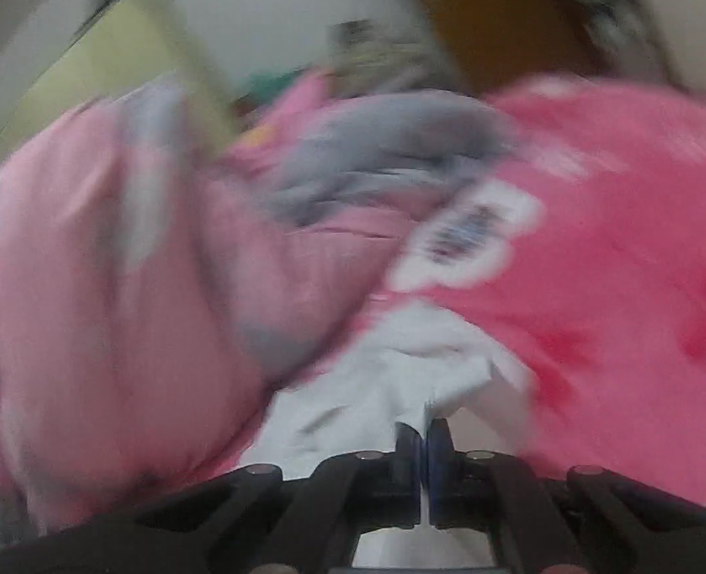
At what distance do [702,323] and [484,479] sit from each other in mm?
263

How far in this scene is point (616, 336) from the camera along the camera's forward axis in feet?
1.008

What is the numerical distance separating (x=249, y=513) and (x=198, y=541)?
0.58 inches

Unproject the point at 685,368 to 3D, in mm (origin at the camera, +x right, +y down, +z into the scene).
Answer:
(201, 47, 251)

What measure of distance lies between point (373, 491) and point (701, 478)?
0.210 meters

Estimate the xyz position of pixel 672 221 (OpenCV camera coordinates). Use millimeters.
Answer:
(263, -61, 351)

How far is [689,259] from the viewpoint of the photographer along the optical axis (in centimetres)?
31.0

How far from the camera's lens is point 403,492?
9.4 cm

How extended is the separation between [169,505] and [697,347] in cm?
30.4

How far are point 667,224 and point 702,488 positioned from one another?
23.9 cm

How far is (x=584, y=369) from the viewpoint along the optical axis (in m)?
0.304

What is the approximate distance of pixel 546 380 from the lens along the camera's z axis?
31.8cm

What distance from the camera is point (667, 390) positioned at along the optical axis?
0.249 m

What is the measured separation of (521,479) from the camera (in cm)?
8.4

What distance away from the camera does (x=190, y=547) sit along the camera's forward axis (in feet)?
0.202

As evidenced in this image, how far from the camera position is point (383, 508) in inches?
3.67

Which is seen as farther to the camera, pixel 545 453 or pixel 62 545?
pixel 545 453

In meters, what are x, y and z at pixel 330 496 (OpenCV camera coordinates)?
(-0.005, 0.036, 0.082)
